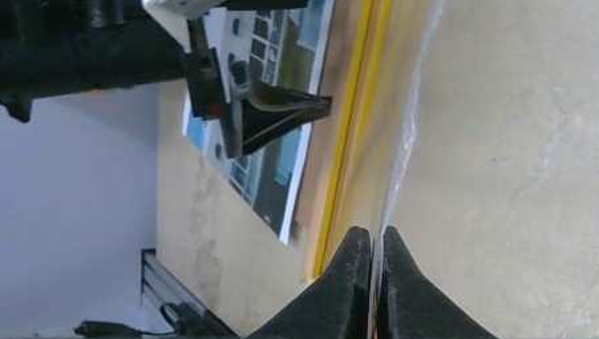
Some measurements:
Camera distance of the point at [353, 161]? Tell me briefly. About 411 millimetres.
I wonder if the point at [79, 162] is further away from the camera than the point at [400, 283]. Yes.
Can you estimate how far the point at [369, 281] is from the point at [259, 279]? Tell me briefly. Close to 463 millimetres.
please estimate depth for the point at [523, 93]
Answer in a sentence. That's 279 millimetres.
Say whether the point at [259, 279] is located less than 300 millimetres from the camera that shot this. No.
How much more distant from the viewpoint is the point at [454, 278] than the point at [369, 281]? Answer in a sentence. The point at [454, 278] is farther by 221 millimetres.
